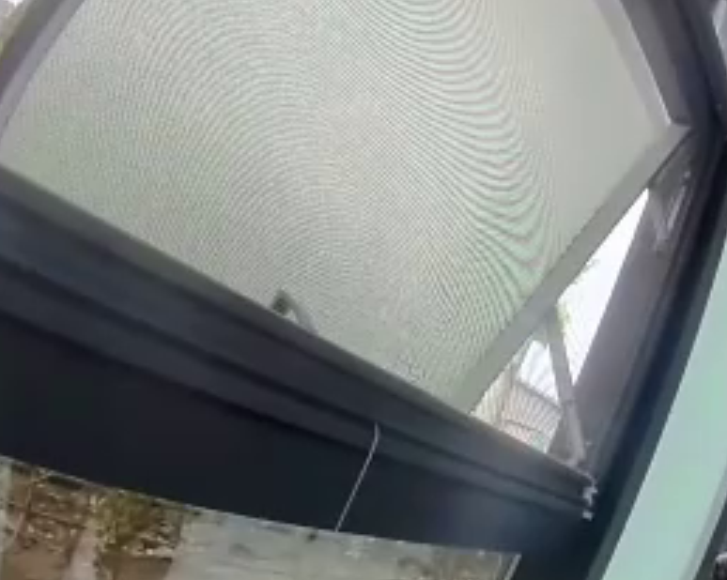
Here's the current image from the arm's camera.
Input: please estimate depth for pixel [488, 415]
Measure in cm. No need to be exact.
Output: From the look of it, pixel [488, 415] is 74 centimeters from the camera.
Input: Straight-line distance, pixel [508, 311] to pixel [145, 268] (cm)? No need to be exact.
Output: The distance from pixel [508, 311] to pixel [145, 268] is 65 centimeters.
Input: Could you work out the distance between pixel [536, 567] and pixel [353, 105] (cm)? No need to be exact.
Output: Going straight from pixel [536, 567] to pixel [353, 105] covers 70 centimeters.
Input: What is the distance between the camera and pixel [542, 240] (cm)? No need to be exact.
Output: The distance between the camera and pixel [542, 240] comes out to 73 centimeters.
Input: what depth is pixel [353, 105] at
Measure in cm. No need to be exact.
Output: The camera is separated from pixel [353, 105] by 56 centimeters.
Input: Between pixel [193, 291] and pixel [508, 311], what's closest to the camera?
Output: Weighing pixel [193, 291] against pixel [508, 311] for camera distance, the nearer is pixel [193, 291].
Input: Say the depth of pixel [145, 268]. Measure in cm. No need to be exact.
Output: The range from the camera to pixel [145, 268] is 22 centimeters.
